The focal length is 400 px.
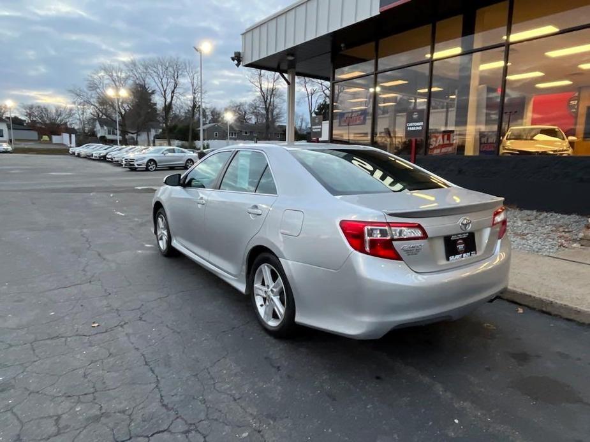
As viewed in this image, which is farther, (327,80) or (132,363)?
(327,80)

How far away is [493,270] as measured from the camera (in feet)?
9.76

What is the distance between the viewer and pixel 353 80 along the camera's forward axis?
39.3 ft

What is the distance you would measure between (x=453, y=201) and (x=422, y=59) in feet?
27.7

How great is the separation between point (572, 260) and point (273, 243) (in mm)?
4294

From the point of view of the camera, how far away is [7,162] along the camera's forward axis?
100 feet

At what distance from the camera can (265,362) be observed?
9.66ft

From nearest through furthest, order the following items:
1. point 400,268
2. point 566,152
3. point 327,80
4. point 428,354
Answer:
point 400,268
point 428,354
point 566,152
point 327,80

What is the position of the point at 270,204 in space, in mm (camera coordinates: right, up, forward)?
(-206, 140, 3283)

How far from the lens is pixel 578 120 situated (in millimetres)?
7738

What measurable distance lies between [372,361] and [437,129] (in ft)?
27.3

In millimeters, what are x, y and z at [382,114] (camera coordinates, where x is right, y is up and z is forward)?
(2494, 3049, 11328)

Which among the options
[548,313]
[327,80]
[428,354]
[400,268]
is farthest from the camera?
[327,80]

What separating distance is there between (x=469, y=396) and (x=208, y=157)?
3605 millimetres

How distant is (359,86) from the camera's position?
38.9 ft

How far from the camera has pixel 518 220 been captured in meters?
7.33

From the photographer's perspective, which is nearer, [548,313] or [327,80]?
[548,313]

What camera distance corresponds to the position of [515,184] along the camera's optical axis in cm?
810

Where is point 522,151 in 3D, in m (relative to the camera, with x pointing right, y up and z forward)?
(4.72, 1.44, 8.23)

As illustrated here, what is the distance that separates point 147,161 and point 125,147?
12.9m

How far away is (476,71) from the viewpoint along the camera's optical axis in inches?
367

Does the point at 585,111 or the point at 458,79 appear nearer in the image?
the point at 585,111

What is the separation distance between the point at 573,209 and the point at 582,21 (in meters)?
3.62
